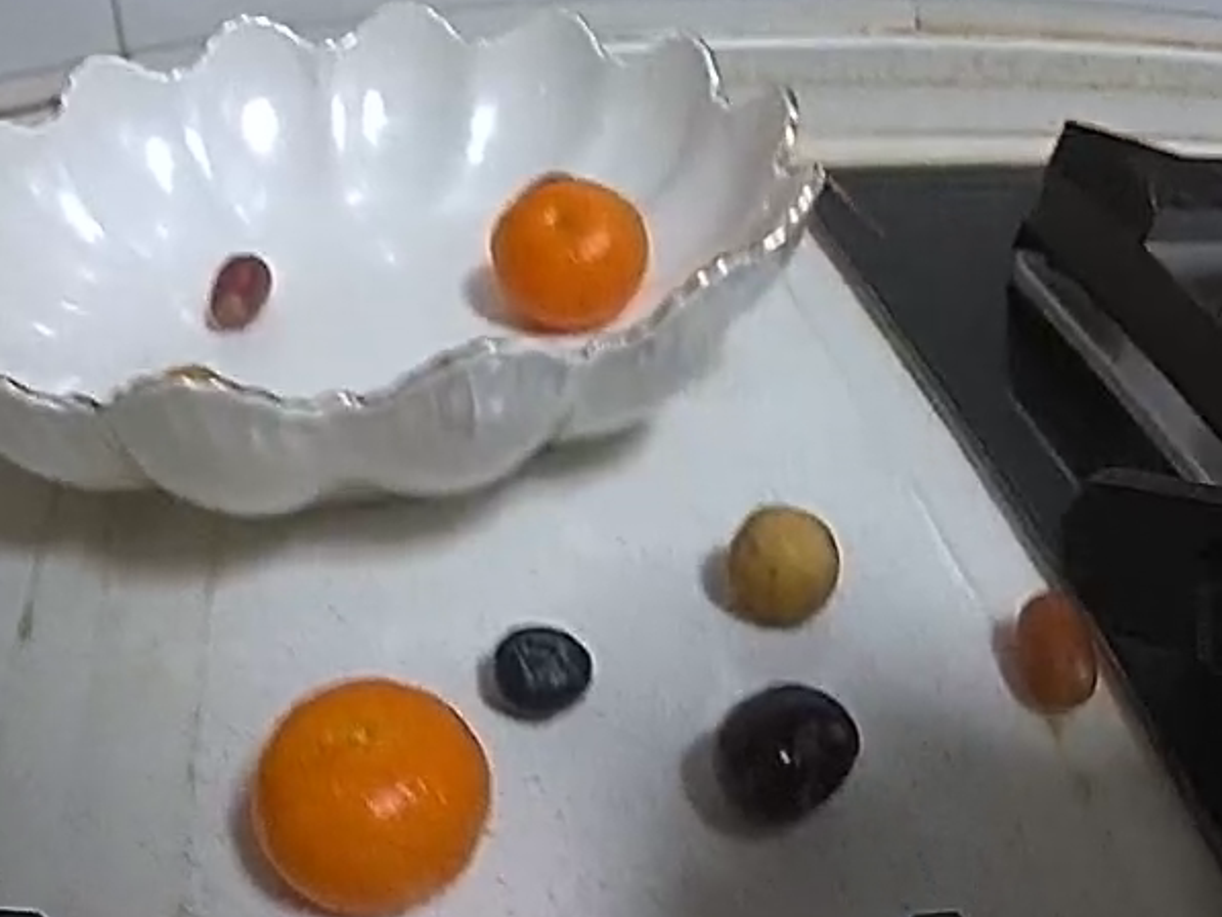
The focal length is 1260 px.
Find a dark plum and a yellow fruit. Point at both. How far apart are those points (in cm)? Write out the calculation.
Dark plum: pixel (787, 756), depth ≈ 23.4 cm
Yellow fruit: pixel (780, 561), depth ≈ 27.9 cm
Difference in the image plane ≈ 3.9 cm
Depth difference = 27.9 - 23.4 = 4.5 cm
Total distance = sqrt(difference in the image plane^2 + depth difference^2) = sqrt(3.9^2 + 4.5^2) = 6.0 cm
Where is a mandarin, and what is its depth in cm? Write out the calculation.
Pixel: (572, 254)
Edge pixels: (487, 251), (650, 260)
Span in the image = sqrt((650 - 487)^2 + (260 - 251)^2) = 163 px
Physical span ≈ 4.8 cm
Depth = focal length * physical span / span in the image = 1260 * 4.8 / 163 = 37.1 cm
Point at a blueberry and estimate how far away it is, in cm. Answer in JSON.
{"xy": [541, 674], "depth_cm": 26.7}
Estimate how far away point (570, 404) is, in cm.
28.8
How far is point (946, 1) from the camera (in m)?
0.487
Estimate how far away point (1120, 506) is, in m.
0.122
